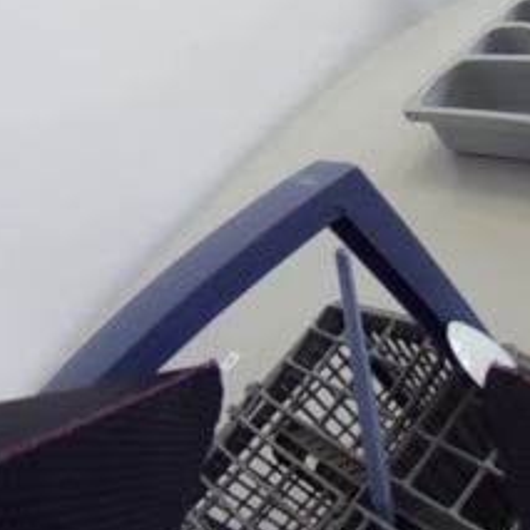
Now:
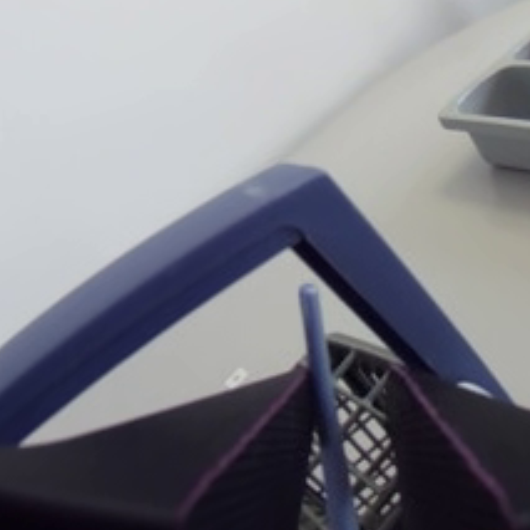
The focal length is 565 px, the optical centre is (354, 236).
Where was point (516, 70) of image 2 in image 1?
[472, 64]
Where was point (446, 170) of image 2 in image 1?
[412, 158]
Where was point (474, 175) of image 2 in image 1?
[437, 162]
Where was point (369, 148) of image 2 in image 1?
[335, 142]
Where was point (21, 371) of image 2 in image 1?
[148, 327]
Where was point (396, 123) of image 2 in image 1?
[360, 117]
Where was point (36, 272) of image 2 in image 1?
[23, 278]
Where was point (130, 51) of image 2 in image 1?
[103, 60]
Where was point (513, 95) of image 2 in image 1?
[470, 88]
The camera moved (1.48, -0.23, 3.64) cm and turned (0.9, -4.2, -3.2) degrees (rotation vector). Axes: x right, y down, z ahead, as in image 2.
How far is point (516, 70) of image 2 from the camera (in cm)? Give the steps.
In image 1: (472, 64)
Lens distortion: too large to triangulate
Estimated depth ≈ 45.1 cm
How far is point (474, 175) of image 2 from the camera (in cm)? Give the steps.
In image 1: (437, 162)
Lens distortion: small
Corrected for the turn = (437, 162) rotated by (-0.9, 4.2, 3.2) degrees = (483, 176)
Parallax in x = 483 − 474 = 9 px, too small to triangulate
Estimated depth ≈ 46.6 cm
